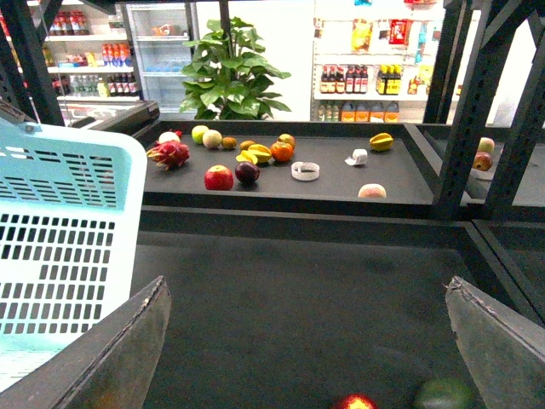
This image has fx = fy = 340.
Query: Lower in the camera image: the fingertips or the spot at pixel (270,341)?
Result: The spot at pixel (270,341).
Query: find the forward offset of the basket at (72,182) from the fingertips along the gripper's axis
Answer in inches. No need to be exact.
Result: 13 inches.
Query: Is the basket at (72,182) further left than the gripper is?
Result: yep
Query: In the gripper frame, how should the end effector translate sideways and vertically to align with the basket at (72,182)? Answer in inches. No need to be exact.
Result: 11 inches left, then 5 inches down.
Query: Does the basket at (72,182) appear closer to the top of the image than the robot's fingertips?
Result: Yep.
